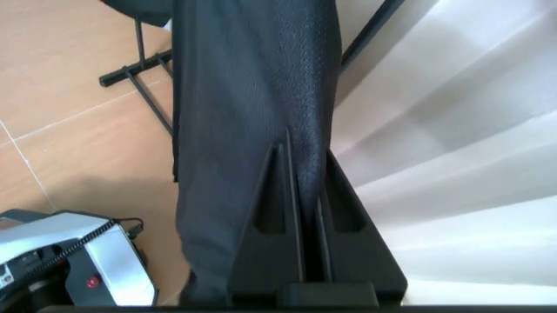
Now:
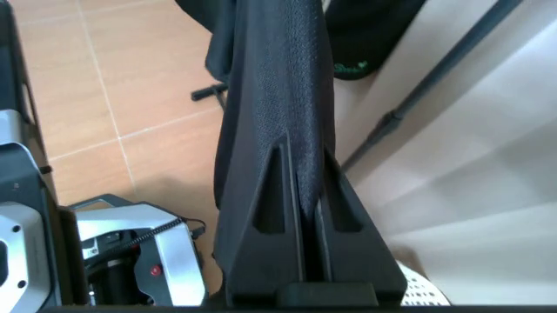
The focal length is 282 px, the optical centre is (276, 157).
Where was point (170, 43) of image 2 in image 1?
[59, 19]
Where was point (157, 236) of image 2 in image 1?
[87, 245]
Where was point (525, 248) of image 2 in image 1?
[436, 190]
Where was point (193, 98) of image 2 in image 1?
[103, 84]
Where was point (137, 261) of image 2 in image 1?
[68, 276]
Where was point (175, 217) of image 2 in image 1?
[106, 221]
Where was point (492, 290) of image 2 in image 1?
[414, 229]
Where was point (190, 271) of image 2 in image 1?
[133, 274]
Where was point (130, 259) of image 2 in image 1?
[59, 276]
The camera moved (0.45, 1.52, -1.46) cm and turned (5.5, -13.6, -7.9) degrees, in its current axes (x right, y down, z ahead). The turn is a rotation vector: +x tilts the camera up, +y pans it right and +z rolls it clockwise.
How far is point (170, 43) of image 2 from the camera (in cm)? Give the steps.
In image 1: (59, 19)
Lens distortion: small
With the camera's turn undone = (59, 19) rotated by (-5.5, 13.6, 7.9) degrees = (172, 46)
Parallax in y = 46 - 43 = 3 px, too small to triangulate
Depth by eye ≈ 146.0 cm
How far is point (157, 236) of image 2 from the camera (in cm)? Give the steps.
In image 1: (87, 245)
Lens distortion: small
With the camera's turn undone = (87, 245) rotated by (-5.5, 13.6, 7.9) degrees = (158, 243)
Parallax in y = 243 - 236 = 7 px, too small to triangulate
Depth by eye ≈ 88.5 cm
